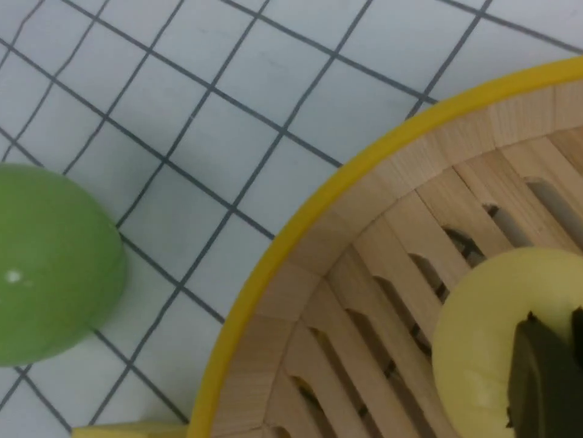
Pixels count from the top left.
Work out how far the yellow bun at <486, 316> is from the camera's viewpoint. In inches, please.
5 in
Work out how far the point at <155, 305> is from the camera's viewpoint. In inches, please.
10 in
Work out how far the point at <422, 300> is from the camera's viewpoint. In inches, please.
7 in
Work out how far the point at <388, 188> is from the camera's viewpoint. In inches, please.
7 in
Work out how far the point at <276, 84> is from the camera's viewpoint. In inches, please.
10 in
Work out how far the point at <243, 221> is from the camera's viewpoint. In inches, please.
10 in
